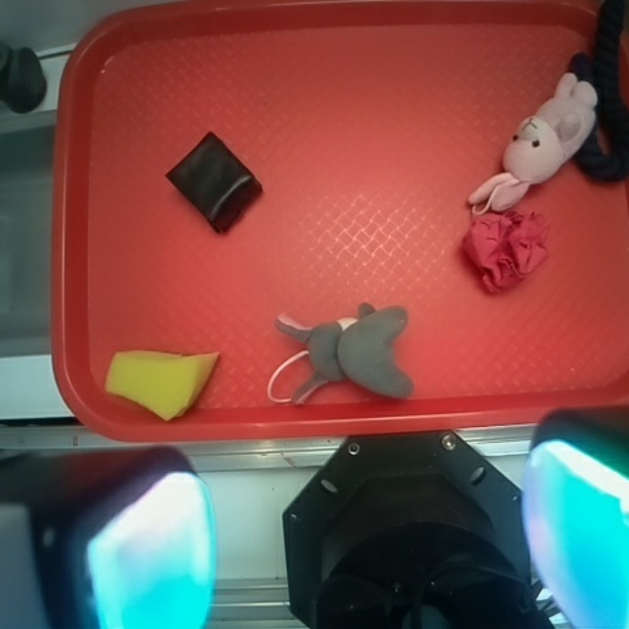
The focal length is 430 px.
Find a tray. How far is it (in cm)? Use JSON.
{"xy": [368, 79], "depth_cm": 29.4}
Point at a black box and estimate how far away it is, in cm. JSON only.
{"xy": [214, 180], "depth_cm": 27.0}
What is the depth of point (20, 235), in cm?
30.3
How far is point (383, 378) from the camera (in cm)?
24.9
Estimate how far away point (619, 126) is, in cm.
27.6
